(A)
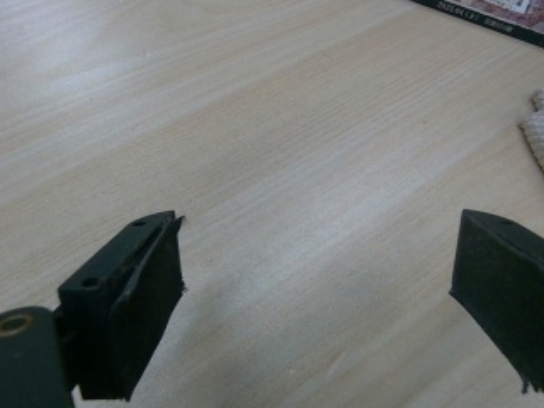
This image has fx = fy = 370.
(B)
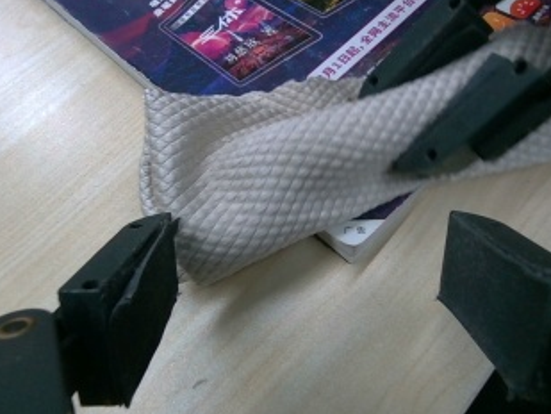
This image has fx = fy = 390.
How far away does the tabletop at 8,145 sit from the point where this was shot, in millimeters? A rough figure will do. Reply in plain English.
Estimated at 167 millimeters.
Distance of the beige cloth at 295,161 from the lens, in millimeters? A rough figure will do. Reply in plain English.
It's 101 millimeters away.
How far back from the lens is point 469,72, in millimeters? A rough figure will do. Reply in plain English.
About 97 millimeters.
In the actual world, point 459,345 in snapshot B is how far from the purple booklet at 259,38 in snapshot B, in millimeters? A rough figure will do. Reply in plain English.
The distance is about 135 millimeters.
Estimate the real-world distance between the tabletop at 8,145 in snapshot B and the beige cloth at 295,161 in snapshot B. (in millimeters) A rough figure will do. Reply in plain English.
Roughly 138 millimeters in a straight line.
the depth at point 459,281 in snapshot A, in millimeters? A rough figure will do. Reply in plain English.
Point 459,281 in snapshot A sits about 91 millimeters away.
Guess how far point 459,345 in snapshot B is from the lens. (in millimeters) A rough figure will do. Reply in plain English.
I'd say 108 millimeters.
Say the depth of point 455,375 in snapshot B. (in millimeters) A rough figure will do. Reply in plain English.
Approximately 105 millimeters.
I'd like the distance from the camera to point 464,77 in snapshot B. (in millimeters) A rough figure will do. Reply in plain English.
97 millimeters.
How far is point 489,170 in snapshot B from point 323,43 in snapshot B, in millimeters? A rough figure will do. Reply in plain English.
It's about 79 millimeters.
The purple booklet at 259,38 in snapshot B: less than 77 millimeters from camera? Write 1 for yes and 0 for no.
0
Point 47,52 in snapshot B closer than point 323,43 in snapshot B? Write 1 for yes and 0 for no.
0
